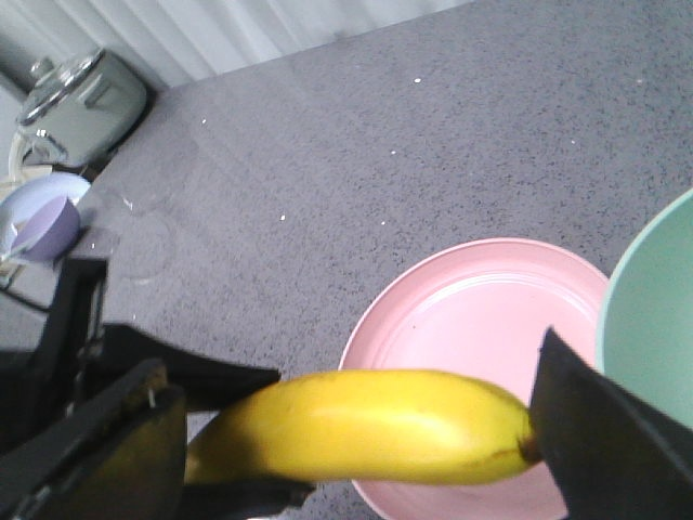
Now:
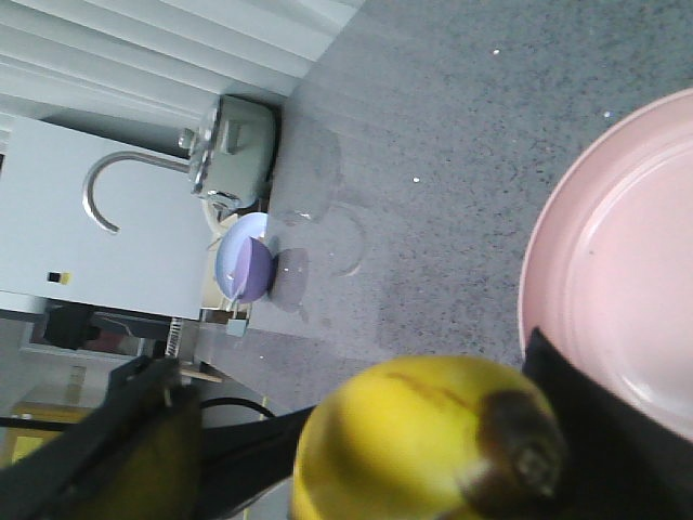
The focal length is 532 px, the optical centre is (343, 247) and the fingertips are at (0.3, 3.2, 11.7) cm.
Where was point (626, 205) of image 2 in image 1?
[452, 301]
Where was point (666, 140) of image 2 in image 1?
[494, 267]
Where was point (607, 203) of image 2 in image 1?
[439, 295]
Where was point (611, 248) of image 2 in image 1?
[429, 327]
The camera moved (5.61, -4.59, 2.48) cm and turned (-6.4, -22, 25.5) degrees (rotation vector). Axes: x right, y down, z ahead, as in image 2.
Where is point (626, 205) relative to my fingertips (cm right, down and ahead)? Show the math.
Same point in image 1: (452, 301)
Lens distortion: small
Without the rotation = (452, 301) rotated by (6.4, 22, -25.5) degrees = (691, 135)
Parallax in y = 135 - 205 = -70 px
Pixels from centre = 135 - 247 = -112 px
Depth = (focal length * move down - pixels from centre * move ahead) / parallax = (532 * (-4.59) - (-112) * 2.48) / (-70) = (-2441.88 - (-277.76)) / (-70) = -2164.12 / (-70) = 30.9 cm
Right of the camera = (x - centre x) * depth / focal length = (626 - 343) * 30.9 / 532 = 16.4 cm
Down from the camera = (y - centre y) * depth / focal length = (205 - 247) * 30.9 / 532 = -2.4 cm
Offset = (right, down, depth) - fingertips = (16.4, -2.4, 30.9) - (0.3, 3.2, 11.7) = (16.1, -5.6, 19.2) cm
Between the fingers? no
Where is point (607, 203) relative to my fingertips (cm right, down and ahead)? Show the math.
Same point in image 1: (439, 295)
Lens distortion: small
Without the rotation = (439, 295) rotated by (6.4, 22, -25.5) degrees = (671, 136)
Parallax in y = 136 - 203 = -67 px
Pixels from centre = 136 - 247 = -111 px
Depth = (focal length * move down - pixels from centre * move ahead) / parallax = (532 * (-4.59) - (-111) * 2.48) / (-67) = (-2441.88 - (-275.28)) / (-67) = -2166.6 / (-67) = 32.3 cm
Right of the camera = (x - centre x) * depth / focal length = (607 - 343) * 32.3 / 532 = 16.0 cm
Down from the camera = (y - centre y) * depth / focal length = (203 - 247) * 32.3 / 532 = -2.7 cm
Offset = (right, down, depth) - fingertips = (16.0, -2.7, 32.3) - (0.3, 3.2, 11.7) = (15.7, -5.9, 20.6) cm
Between the fingers? no
